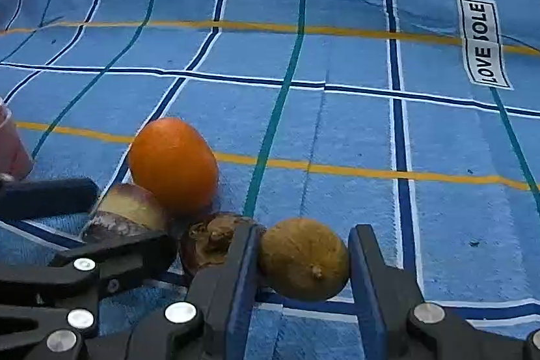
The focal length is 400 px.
With a barrier placed midway between the orange at 174,165 and the brown kiwi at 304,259, which side of it in the image, left or right, would the arm reach to grab the brown kiwi?
Answer: right
A box must be placed so both the brown kiwi and the orange at 174,165 are to its right in the image. Which one should it sit just beside, the brown kiwi or the orange at 174,165?
Answer: the orange
Is it correct to say that the brown kiwi sits farther from the camera than the orange at 174,165?
Answer: no
If a robot cleared objects in order of distance from the camera, nearest first, would the orange at 174,165 be cleared before the brown kiwi?
Answer: no
